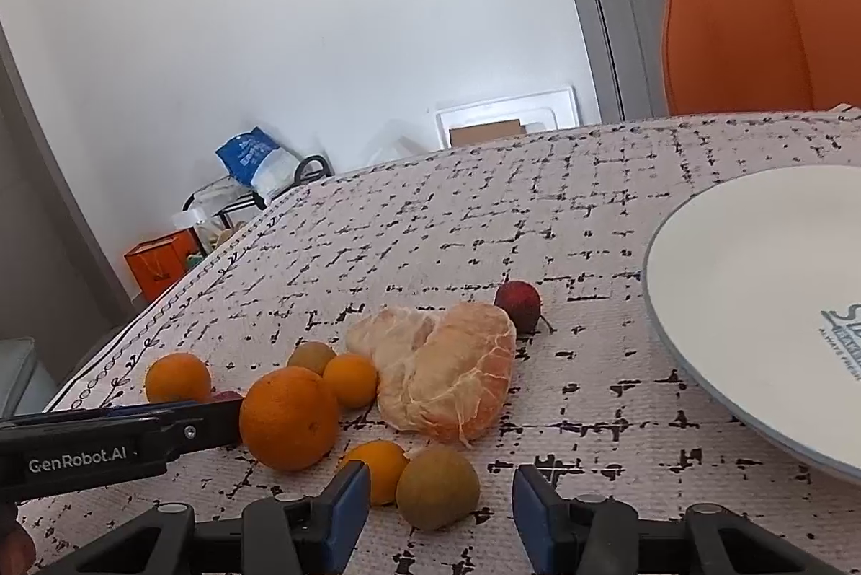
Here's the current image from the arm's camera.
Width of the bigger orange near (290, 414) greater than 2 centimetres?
Yes

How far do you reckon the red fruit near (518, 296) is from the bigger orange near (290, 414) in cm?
Approx. 11.0 centimetres

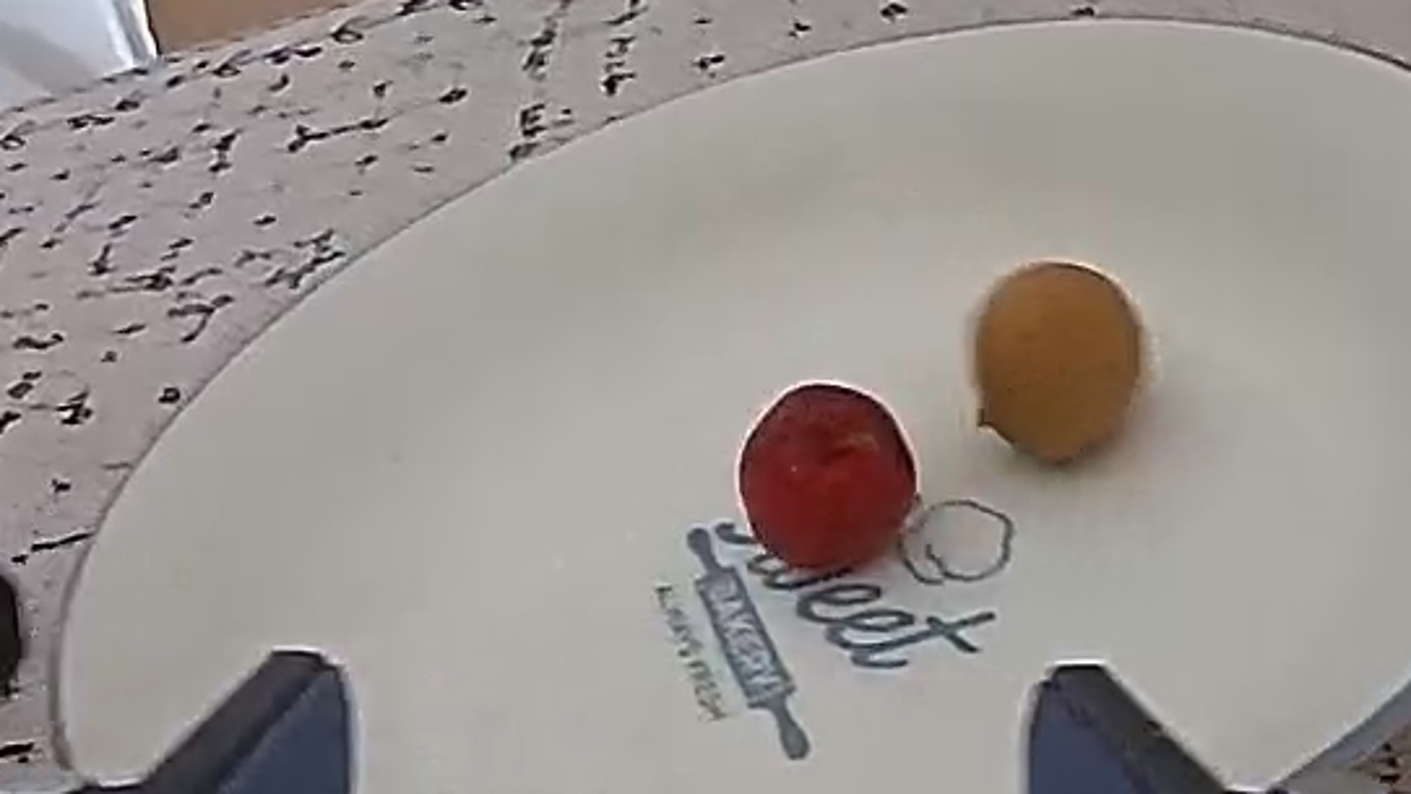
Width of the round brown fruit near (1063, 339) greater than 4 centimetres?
No

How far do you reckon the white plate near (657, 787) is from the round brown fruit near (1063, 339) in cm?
Approx. 8.1 centimetres

